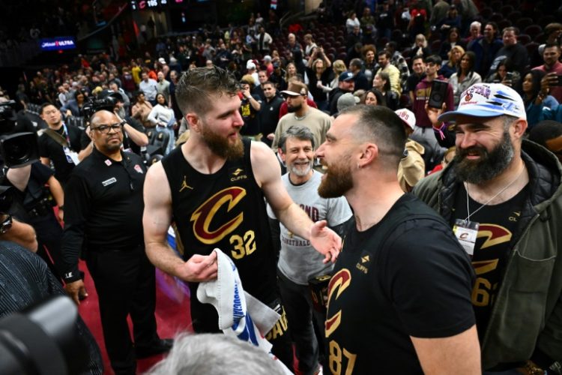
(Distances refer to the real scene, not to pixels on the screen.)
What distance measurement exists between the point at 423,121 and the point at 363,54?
4180 mm

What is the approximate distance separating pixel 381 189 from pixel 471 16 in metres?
10.3

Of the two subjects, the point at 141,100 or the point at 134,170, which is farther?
the point at 141,100

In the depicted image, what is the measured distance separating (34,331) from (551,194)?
194cm

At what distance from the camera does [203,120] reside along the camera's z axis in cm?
200

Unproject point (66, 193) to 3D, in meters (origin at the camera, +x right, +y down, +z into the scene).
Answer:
(-1.57, 0.04, 2.78)

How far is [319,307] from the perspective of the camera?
2.38m

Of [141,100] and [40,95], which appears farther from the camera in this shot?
[40,95]

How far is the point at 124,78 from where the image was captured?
585 inches

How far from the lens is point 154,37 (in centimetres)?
2573

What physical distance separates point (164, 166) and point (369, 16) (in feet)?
39.8

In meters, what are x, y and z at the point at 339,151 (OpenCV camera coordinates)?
(0.24, -0.15, 1.56)

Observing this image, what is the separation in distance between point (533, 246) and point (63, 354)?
1801 mm

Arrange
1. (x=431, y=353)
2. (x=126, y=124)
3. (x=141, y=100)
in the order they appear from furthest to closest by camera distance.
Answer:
1. (x=141, y=100)
2. (x=126, y=124)
3. (x=431, y=353)

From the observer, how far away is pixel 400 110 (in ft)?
12.1

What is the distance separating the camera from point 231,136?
202 cm

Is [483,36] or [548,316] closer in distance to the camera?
[548,316]

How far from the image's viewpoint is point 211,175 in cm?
202

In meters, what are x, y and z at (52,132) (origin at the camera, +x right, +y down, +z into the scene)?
(-2.90, -0.70, 4.83)

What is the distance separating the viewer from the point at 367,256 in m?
1.35

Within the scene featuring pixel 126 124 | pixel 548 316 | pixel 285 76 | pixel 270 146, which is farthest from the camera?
pixel 285 76

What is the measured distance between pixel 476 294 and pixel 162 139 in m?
5.32

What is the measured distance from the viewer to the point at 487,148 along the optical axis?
5.90 feet
